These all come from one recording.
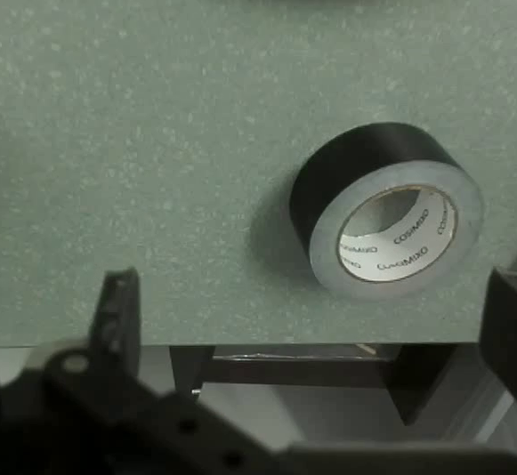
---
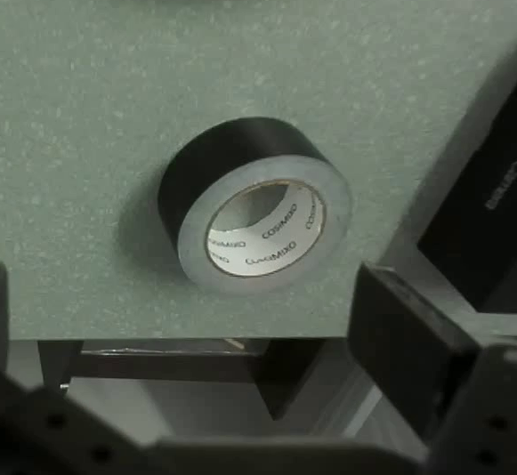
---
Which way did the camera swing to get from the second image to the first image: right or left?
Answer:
left
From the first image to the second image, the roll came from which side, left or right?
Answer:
right
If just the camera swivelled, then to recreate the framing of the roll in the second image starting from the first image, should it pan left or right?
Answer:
right
